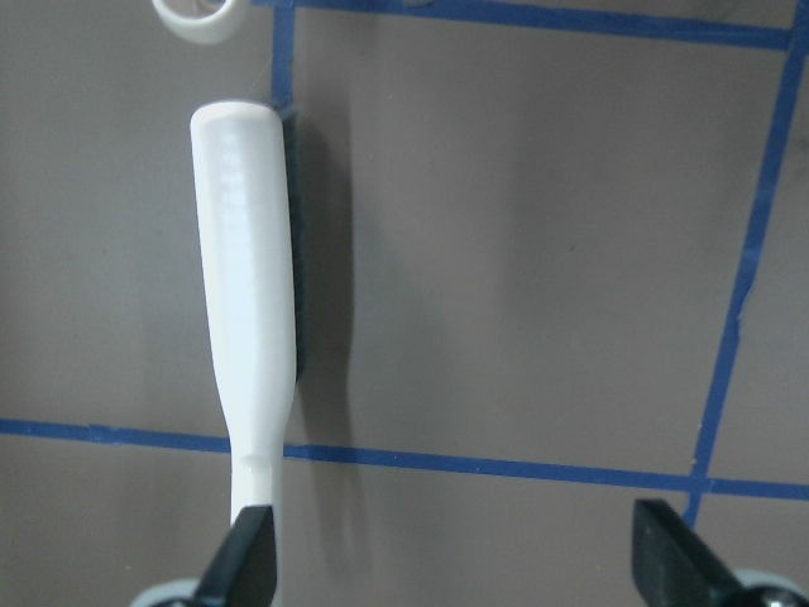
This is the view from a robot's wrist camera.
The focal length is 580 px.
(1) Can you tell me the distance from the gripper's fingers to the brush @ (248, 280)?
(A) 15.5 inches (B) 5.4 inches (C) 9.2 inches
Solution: (B)
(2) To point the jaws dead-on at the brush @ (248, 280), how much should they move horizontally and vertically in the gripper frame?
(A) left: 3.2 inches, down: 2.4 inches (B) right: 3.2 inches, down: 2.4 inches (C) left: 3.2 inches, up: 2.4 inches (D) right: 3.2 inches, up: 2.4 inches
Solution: (C)
